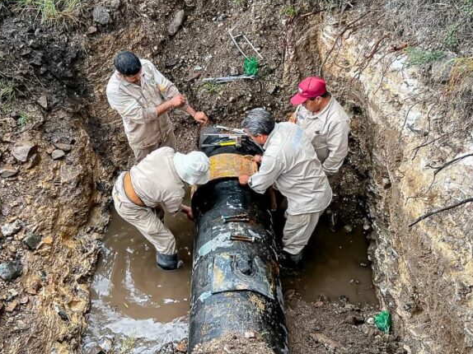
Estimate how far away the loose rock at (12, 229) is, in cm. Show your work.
Edge pixels: (0, 230), (22, 223)
Real size ≈ 21.6 cm
Size in the image = √((22 − 0)² + (230 − 223)²) = 23 px
Focal length ≈ 440 px
Distance = focal length × real size ÷ size in the image = 440 × 21.6 ÷ 23 = 413.2 cm
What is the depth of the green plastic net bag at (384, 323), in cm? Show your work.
Edge pixels: (387, 310), (387, 333)
Real size ≈ 20.8 cm
Size in the image = 333 − 310 = 23 px
Distance = focal length × real size ÷ size in the image = 440 × 20.8 ÷ 23 = 397.9 cm
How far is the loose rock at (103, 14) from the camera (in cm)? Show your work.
Edge pixels: (92, 20), (112, 20)
Real size ≈ 23.5 cm
Size in the image = 112 − 92 = 20 px
Distance = focal length × real size ÷ size in the image = 440 × 23.5 ÷ 20 = 517.0 cm
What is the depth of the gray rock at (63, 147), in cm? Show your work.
Edge pixels: (53, 144), (71, 148)
Real size ≈ 20.4 cm
Size in the image = √((71 − 53)² + (148 − 144)²) = 18 px
Distance = focal length × real size ÷ size in the image = 440 × 20.4 ÷ 18 = 498.7 cm
